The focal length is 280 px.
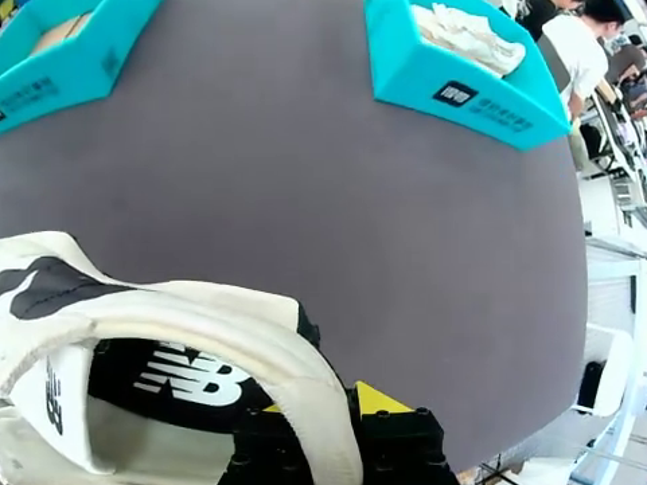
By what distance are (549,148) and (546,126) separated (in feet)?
0.779

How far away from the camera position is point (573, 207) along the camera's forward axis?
1.740 feet

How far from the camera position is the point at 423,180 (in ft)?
1.295

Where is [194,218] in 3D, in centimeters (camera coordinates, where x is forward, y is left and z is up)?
(30.9, 15.2, 3.2)

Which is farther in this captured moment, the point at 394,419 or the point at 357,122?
the point at 357,122

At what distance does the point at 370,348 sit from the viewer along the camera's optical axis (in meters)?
0.340

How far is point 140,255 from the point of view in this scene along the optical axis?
0.286 m

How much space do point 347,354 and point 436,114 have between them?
15.69 inches

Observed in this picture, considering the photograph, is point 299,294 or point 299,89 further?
point 299,89

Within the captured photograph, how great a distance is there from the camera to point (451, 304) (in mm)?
380

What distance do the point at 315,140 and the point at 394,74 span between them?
0.145m

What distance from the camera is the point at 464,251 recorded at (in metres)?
0.398

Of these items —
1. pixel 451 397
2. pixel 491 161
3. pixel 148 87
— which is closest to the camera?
pixel 148 87

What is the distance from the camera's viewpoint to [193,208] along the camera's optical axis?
310 mm

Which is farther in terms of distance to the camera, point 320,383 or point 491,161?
point 491,161

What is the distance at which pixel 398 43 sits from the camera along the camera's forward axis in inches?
12.11

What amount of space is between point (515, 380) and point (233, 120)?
0.645m

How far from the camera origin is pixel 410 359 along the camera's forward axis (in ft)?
1.153

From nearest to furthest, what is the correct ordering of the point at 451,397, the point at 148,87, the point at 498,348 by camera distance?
the point at 148,87, the point at 451,397, the point at 498,348

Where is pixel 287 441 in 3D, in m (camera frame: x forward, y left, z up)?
(0.067, 0.012, -0.057)

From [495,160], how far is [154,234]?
1.851 feet

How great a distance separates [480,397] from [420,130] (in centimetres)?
45.5

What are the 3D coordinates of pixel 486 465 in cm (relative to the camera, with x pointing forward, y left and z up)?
(112.8, -101.3, -136.0)
